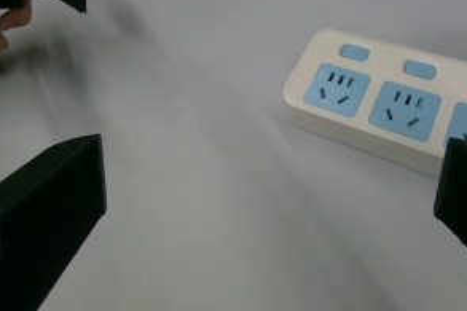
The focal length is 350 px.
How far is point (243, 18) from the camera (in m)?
0.315
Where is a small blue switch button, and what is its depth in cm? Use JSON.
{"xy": [354, 51], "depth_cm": 23.5}
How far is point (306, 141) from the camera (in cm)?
24.2
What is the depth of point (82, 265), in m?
0.232
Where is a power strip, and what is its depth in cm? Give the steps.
Location: (388, 98)
Edges: (419, 171), (447, 58)
Span in pixels = √((447 − 419)² + (171 − 58)²) = 116 px
Physical span ≈ 7.4 cm
Depth = focal length × physical span ÷ span in pixels = 350 × 7.4 ÷ 116 = 22.3 cm
